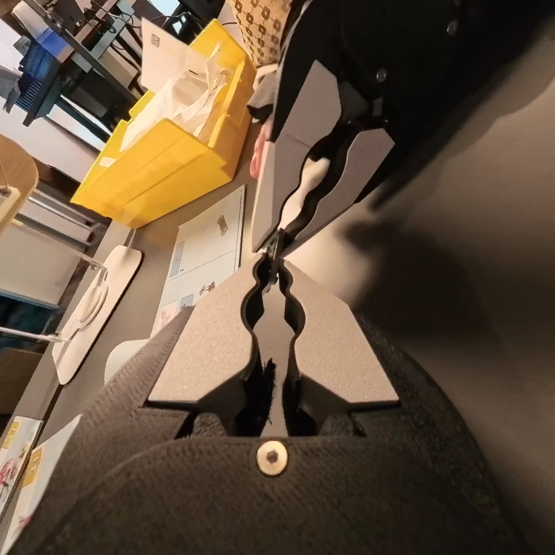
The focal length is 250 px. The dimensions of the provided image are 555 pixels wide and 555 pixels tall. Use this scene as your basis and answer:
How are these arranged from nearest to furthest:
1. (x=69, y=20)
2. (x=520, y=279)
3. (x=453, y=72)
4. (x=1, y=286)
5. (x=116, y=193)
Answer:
(x=520, y=279)
(x=453, y=72)
(x=116, y=193)
(x=69, y=20)
(x=1, y=286)

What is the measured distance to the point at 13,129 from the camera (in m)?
3.59

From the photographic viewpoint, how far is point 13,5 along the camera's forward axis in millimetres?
4234

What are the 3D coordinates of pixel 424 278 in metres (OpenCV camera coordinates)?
(0.085, 0.001, 0.147)

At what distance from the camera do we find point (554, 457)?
0.301 feet

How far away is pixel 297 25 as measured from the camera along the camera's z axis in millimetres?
116

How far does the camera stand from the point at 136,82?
103.75 inches

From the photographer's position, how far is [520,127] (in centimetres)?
15.6

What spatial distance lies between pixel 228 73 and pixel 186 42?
4533 mm

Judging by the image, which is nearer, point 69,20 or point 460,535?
point 460,535

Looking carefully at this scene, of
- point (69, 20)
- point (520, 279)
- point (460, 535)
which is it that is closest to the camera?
point (460, 535)

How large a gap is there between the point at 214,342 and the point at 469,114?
0.23 meters

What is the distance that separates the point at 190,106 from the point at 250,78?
0.11 m

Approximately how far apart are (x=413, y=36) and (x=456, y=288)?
0.417 ft

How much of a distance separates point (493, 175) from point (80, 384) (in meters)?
0.48

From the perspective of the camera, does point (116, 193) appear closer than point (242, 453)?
No

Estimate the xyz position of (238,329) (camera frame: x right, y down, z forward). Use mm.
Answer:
(-14, 18, 85)

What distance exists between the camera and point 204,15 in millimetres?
1580

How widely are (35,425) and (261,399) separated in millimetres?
404

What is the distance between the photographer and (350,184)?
15.6 centimetres

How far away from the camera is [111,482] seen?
0.149ft

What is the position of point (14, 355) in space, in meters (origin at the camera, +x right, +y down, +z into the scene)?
(-2.151, 0.647, 2.022)

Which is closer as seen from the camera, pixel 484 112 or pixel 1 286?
pixel 484 112
